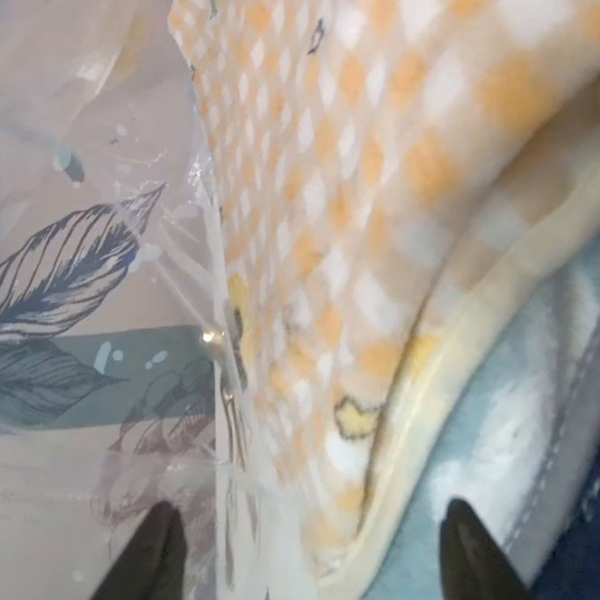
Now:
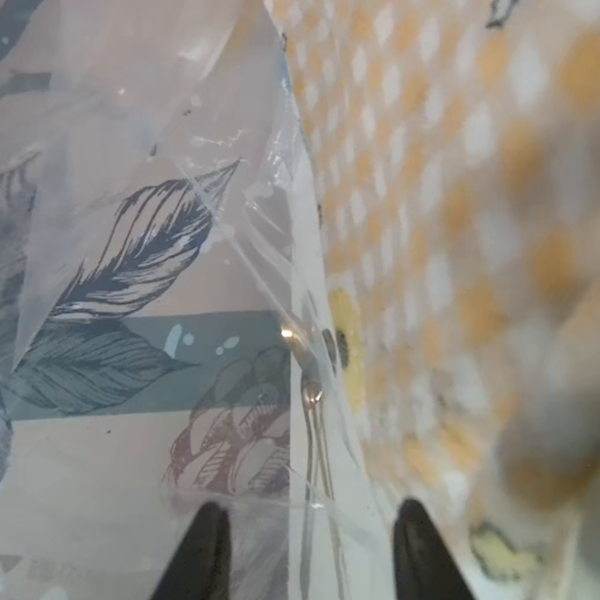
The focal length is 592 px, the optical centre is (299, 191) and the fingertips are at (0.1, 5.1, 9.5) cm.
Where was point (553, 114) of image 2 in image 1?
[339, 110]
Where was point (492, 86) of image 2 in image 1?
[311, 95]
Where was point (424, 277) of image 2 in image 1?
[276, 239]
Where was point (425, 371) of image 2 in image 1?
[279, 310]
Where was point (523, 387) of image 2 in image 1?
[327, 298]
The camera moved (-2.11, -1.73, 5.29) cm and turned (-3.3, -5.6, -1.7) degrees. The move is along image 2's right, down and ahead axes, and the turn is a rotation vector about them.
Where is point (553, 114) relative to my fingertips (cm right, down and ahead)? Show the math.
In image 1: (339, 110)
Lens distortion: small
Corrected for the turn = (339, 110) rotated by (3.3, 5.6, 1.7) degrees = (401, 76)
Disparity in x = 401 - 553 = -152 px
Pixels from centre = 401 - 299 = 102 px
Depth = (focal length * move right - pixels from centre * move ahead) / disparity = (592 * (-2.11) - 102 * 5.29) / (-152) = (-1249.12 - 539.58) / (-152) = -1788.7 / (-152) = 11.8 cm
Right of the camera = (x - centre x) * depth / focal length = (553 - 299) * 11.8 / 592 = 5.1 cm
Down from the camera = (y - centre y) * depth / focal length = (114 - 191) * 11.8 / 592 = -1.5 cm
From the fingertips = (right, down, depth) - fingertips = (5.1, -1.5, 11.8) - (0.1, 5.1, 9.5) = (5.0, -6.6, 2.3) cm
Between the fingers? no
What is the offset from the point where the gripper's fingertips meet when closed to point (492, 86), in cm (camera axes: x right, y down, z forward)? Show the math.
In image 1: (311, 95)
Lens distortion: small
Corrected for the turn = (311, 95) rotated by (3.3, 5.6, 1.7) degrees = (373, 60)
Disparity in x = 373 - 492 = -119 px
Pixels from centre = 373 - 299 = 74 px
Depth = (focal length * move right - pixels from centre * move ahead) / disparity = (592 * (-2.11) - 74 * 5.29) / (-119) = (-1249.12 - 391.46) / (-119) = -1640.58 / (-119) = 13.8 cm
Right of the camera = (x - centre x) * depth / focal length = (492 - 299) * 13.8 / 592 = 4.5 cm
Down from the camera = (y - centre y) * depth / focal length = (86 - 191) * 13.8 / 592 = -2.4 cm
From the fingertips = (right, down, depth) - fingertips = (4.5, -2.4, 13.8) - (0.1, 5.1, 9.5) = (4.4, -7.5, 4.3) cm
Between the fingers? no
